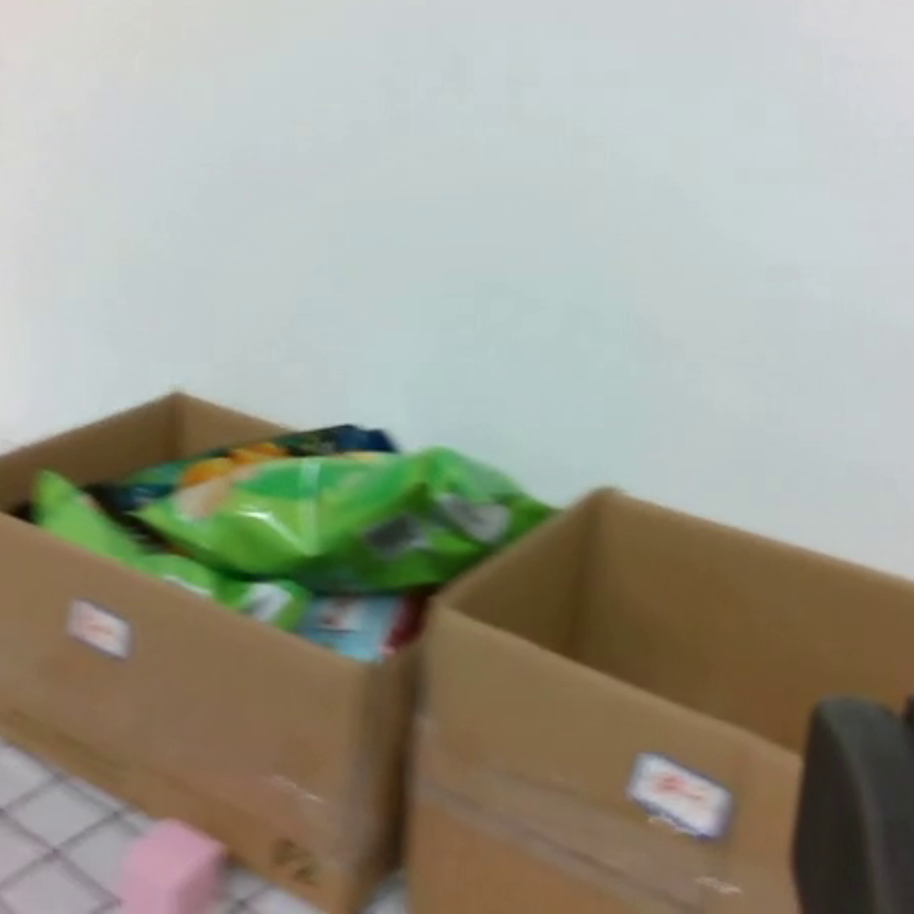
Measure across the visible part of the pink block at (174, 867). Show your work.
Actual size: about 4.8 cm
Opposite edges: (124, 867), (221, 867)
Apparent size = 221 - 124 = 97 px
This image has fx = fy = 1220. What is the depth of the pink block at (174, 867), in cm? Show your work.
Depth = focal length * actual size / apparent size = 1220 * 4.8 / 97 = 60.4 cm
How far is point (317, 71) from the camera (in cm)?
74.1
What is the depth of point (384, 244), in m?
0.749
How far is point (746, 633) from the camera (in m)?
0.641
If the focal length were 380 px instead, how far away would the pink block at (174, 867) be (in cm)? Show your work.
Depth = focal length * actual size / apparent size = 380 * 4.8 / 97 = 18.8 cm
